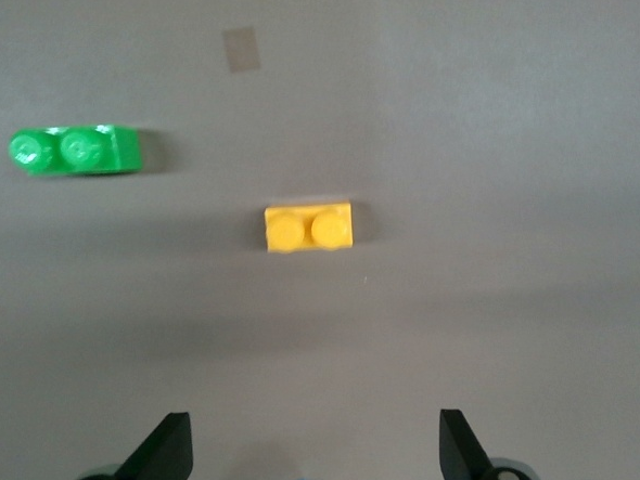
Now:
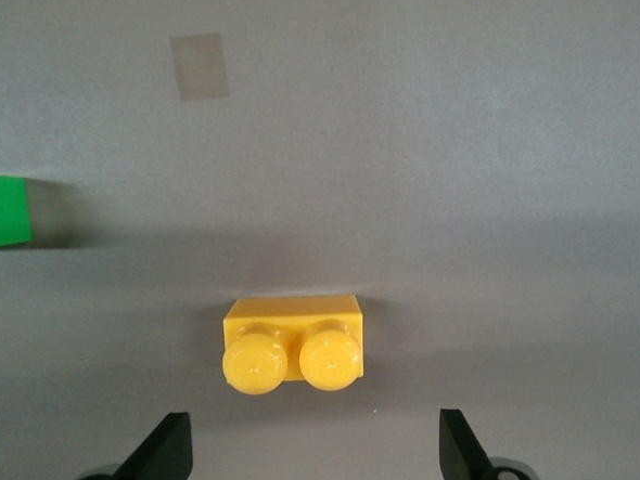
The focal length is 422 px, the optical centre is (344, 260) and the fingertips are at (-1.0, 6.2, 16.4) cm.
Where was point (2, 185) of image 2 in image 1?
[122, 133]
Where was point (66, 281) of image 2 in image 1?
[164, 194]
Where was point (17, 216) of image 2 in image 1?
[132, 152]
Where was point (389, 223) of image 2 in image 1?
[370, 151]
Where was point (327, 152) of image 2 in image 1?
[326, 104]
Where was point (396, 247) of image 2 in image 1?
[375, 167]
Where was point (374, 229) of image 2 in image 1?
[360, 155]
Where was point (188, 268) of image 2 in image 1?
[240, 183]
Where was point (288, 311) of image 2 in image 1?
[304, 206]
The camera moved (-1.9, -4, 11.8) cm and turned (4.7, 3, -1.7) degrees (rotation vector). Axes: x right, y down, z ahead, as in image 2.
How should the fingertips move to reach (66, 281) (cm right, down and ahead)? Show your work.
In image 1: (164, 194)
Lens distortion: small
With the camera's turn undone = (164, 194) rotated by (-4.7, -3, 1.7) degrees = (141, 222)
Shift in x = 141 − 66 = 75 px
Pixels from centre = 141 − 344 = -203 px
Depth = (focal length × move right − pixels from centre × move ahead) / shift = (422 × (-1.9) − (-203) × 11.8) / 75 = (-801.8 − (-2395.4)) / 75 = 1593.6 / 75 = 21.2 cm
Right of the camera ≈ -14.1 cm
Down from the camera ≈ 1.1 cm
Offset = (right, down, depth) − fingertips = (-14.1, 1.1, 21.2) − (-1.0, 6.2, 16.4) = (-13.1, -5.1, 4.8) cm
If I closed now, would that point be between the fingertips? no
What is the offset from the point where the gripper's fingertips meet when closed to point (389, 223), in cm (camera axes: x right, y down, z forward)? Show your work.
In image 1: (370, 151)
Lens distortion: small
With the camera's turn undone = (370, 151) rotated by (-4.7, -3, 1.7) degrees = (350, 188)
Shift in x = 350 − 389 = -39 px
Pixels from centre = 350 − 344 = 6 px
Depth = (focal length × move right − pixels from centre × move ahead) / shift = (422 × (-1.9) − 6 × 11.8) / (-39) = (-801.8 − 70.8) / (-39) = -872.6 / (-39) = 22.4 cm
Right of the camera = (x − centre x) × depth / focal length = (389 − 344) × 22.4 / 422 = 2.4 cm
Down from the camera = (y − centre y) × depth / focal length = (223 − 260) × 22.4 / 422 = -2.0 cm
Offset = (right, down, depth) − fingertips = (2.4, -2.0, 22.4) − (-1.0, 6.2, 16.4) = (3.4, -8.2, 6.0) cm
If I closed now, would that point be between the fingertips? no
